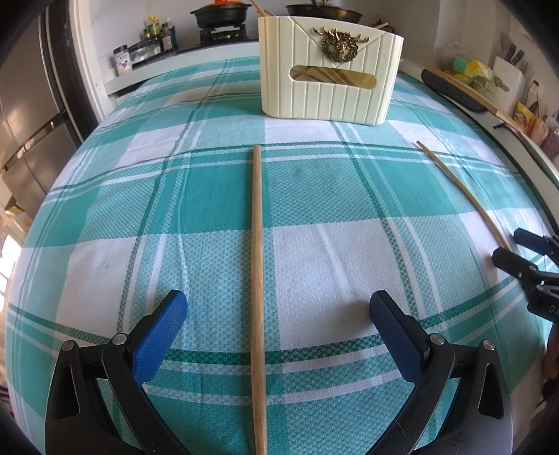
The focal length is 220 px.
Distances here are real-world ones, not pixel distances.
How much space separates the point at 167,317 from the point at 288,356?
0.200 feet

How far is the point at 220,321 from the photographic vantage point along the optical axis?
0.10m

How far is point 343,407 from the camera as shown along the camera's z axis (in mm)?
76

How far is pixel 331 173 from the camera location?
170 mm

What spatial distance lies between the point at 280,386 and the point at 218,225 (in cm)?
10.4

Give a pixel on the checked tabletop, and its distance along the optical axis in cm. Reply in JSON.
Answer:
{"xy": [349, 196], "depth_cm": 15.5}

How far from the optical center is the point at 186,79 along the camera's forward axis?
38.9 cm

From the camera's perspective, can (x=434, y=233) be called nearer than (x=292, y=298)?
No

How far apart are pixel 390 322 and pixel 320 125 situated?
21.2cm

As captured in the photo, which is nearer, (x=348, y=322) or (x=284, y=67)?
(x=348, y=322)

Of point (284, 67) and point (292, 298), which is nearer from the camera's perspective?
point (292, 298)

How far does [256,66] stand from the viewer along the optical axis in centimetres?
41.8

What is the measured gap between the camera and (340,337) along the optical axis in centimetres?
9.8

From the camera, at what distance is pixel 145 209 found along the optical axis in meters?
0.15

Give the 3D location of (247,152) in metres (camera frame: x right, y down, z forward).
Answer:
(-0.027, -0.073, 0.187)

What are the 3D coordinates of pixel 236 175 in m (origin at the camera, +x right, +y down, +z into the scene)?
(-0.034, -0.046, 0.169)

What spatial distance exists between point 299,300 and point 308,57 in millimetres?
220

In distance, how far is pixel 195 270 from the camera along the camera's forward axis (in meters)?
0.12
